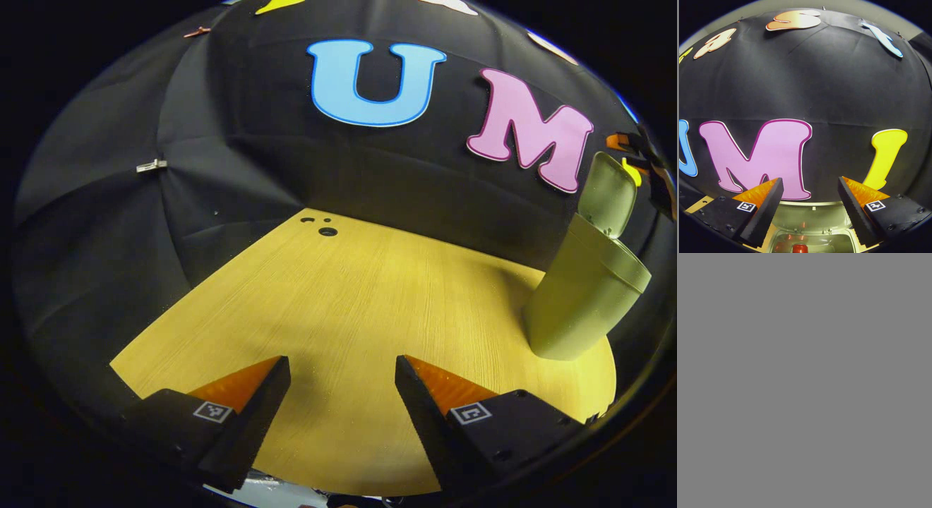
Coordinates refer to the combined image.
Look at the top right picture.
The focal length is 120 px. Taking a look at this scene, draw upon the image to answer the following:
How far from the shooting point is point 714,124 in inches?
9.41

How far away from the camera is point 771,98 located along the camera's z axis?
242mm

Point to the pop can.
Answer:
[800,248]

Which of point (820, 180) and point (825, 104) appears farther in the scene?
point (820, 180)

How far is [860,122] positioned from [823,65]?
0.18m

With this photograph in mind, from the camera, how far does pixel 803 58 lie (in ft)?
0.76

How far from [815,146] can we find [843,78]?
0.20m

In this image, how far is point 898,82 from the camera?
24.3cm

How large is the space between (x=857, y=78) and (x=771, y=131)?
0.25 meters

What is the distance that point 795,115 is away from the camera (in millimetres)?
249

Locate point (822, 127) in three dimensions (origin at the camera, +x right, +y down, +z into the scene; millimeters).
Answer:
(38, 3, 255)

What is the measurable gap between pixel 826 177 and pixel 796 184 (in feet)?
0.29

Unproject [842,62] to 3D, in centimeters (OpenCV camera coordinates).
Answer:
(9.3, -18.5, 23.5)

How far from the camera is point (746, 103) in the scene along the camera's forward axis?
0.789ft

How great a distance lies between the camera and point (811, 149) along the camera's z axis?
26.2 cm

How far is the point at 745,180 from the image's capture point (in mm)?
275

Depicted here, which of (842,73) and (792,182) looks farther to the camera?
(792,182)

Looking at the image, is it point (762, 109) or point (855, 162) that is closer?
point (762, 109)
